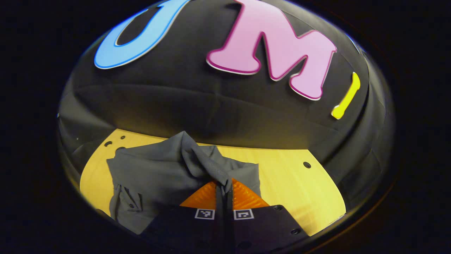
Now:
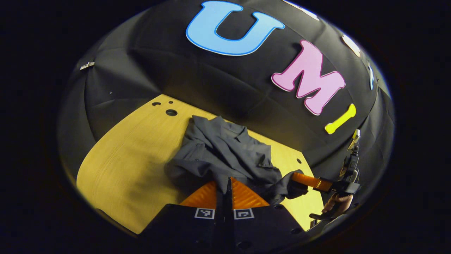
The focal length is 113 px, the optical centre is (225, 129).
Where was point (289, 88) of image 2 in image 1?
[251, 69]
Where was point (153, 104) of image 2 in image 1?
[105, 145]
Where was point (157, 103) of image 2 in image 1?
[109, 142]
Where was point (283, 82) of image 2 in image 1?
[234, 60]
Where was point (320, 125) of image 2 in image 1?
[324, 113]
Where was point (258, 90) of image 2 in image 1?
[197, 90]
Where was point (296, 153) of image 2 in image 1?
[300, 154]
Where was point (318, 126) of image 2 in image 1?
[323, 115]
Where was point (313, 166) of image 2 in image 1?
[326, 161]
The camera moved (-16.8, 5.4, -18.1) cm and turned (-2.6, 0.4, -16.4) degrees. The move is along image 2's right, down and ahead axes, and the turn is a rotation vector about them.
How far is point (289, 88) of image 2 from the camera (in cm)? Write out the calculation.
In image 1: (251, 69)
Lens distortion: too large to triangulate
Depth by eye ≈ 38.3 cm
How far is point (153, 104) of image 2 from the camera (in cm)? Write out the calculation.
In image 1: (105, 145)
Lens distortion: too large to triangulate
Depth by eye ≈ 46.8 cm
